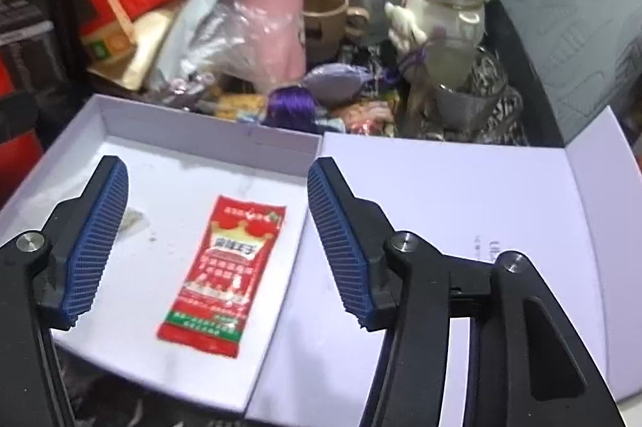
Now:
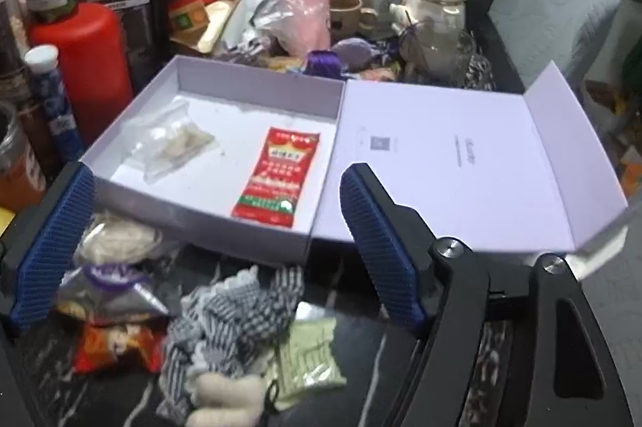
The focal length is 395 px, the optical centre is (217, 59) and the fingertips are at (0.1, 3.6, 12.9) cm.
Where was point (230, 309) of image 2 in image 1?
out of view
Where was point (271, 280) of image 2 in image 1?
out of view
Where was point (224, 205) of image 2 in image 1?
[147, 323]
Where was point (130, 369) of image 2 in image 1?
out of view
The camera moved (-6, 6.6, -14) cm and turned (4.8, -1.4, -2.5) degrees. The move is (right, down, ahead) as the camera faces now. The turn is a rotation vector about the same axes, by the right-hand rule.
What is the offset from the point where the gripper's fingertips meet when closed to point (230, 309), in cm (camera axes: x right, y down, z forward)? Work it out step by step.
Match in image 1: out of view, so can't triangulate
Depth ≈ 23.4 cm
Right of the camera ≈ 0.9 cm
Down from the camera ≈ 17.3 cm
Offset = (right, down, depth) - fingertips = (0.9, 17.3, 23.4) - (0.1, 3.6, 12.9) = (0.8, 13.7, 10.5) cm
Between the fingers? no
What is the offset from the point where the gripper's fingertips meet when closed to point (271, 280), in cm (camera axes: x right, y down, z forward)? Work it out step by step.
Match in image 1: out of view, so can't triangulate
Depth ≈ 29.4 cm
Right of the camera ≈ 4.5 cm
Down from the camera ≈ 18.6 cm
Offset = (right, down, depth) - fingertips = (4.5, 18.6, 29.4) - (0.1, 3.6, 12.9) = (4.4, 15.0, 16.5) cm
Between the fingers? no
